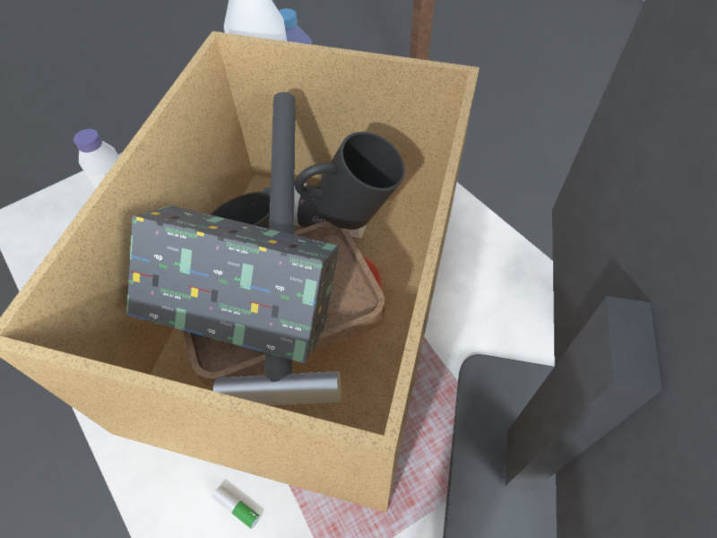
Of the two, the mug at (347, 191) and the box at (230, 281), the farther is the mug.
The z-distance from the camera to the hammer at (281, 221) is 19.8 inches.
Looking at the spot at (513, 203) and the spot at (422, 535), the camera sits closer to the spot at (422, 535).
